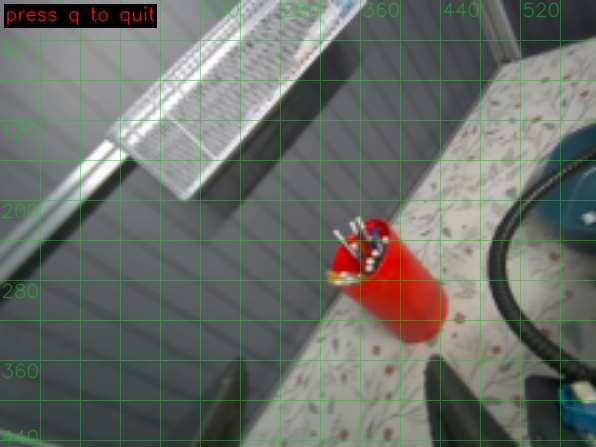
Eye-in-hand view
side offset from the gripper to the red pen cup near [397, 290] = Right: 8.3 centimeters
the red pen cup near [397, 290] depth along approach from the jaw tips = 21.6 centimeters
